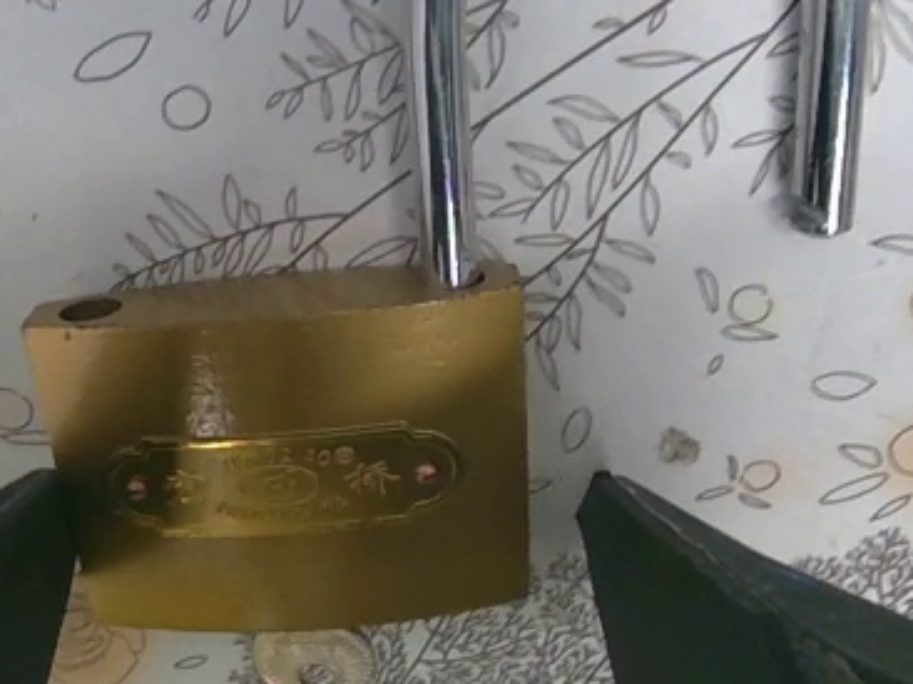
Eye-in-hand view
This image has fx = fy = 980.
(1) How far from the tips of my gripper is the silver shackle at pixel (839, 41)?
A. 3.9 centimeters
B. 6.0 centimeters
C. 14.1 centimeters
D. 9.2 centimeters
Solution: D. 9.2 centimeters
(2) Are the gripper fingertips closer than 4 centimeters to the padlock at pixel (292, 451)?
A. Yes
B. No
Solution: A. Yes
